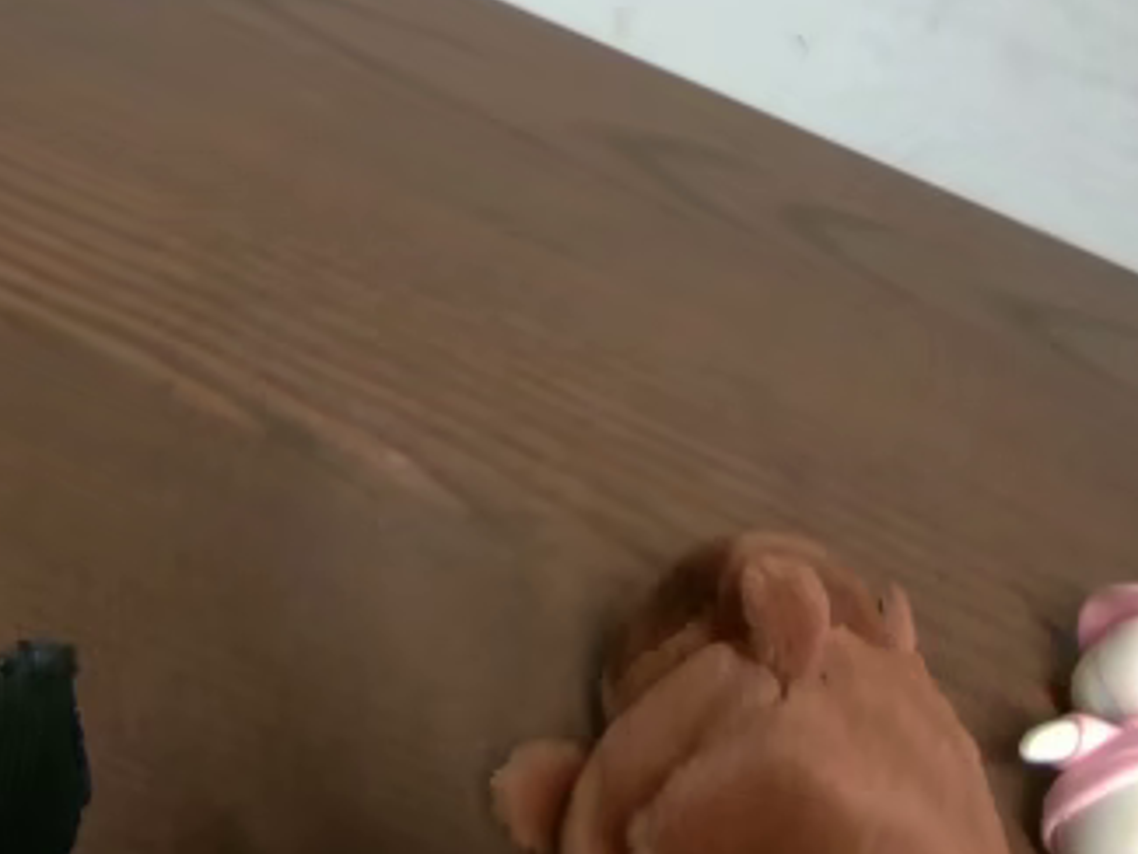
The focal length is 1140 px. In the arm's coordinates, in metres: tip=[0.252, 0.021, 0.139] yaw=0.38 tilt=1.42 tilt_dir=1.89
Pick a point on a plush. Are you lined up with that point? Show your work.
Plush: at (768, 803)
Spot straight below the gripper: below the picture
Offset right in the picture: about 0.055 m
Offset up in the picture: about 0.044 m
Picture right, in the arm's axes = (cos(yaw), sin(yaw)) = (cos(0.38), sin(0.38)) = (0.929, 0.371)
Picture up, in the arm's axes = (-sin(yaw), cos(yaw)) = (-0.371, 0.929)
Move = offset right * picture right + offset up * picture up = 0.055 * (0.929, 0.371) + 0.044 * (-0.371, 0.929) = (0.035, 0.061) m
Target = tip + move = (0.252, 0.021) + (0.035, 0.061) = (0.287, 0.082) m
Length of the move = sqrt(0.035^2 + 0.061^2) = 0.070 m
Lined up (within 0.02 m)? 0.070 >= 0.02, so no
